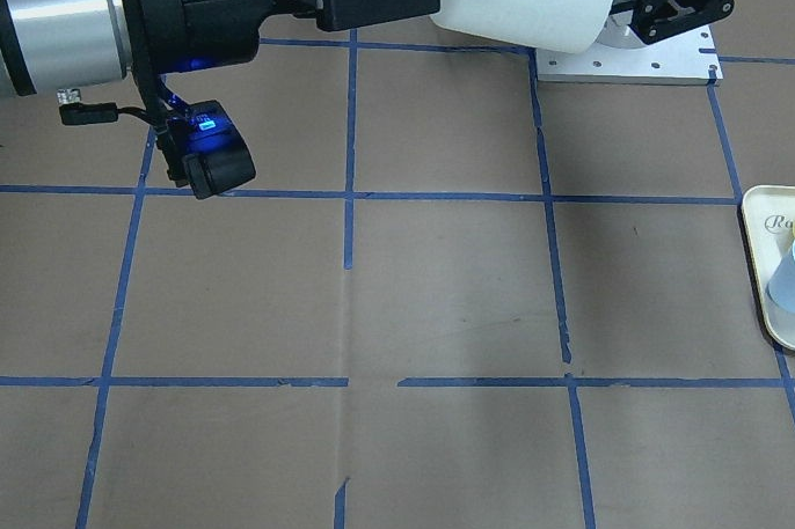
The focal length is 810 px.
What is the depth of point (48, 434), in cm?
80.7
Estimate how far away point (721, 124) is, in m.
1.047
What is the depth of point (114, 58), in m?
0.352
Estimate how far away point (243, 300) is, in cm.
89.5
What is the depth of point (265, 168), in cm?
98.7
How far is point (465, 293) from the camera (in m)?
0.907
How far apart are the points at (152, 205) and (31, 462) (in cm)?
31.2
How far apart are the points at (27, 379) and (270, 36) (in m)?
0.538
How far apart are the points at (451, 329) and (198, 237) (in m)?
0.310
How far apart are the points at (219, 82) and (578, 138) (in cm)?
46.8
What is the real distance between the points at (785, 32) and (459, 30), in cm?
90.8
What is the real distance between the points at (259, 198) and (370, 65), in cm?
25.6
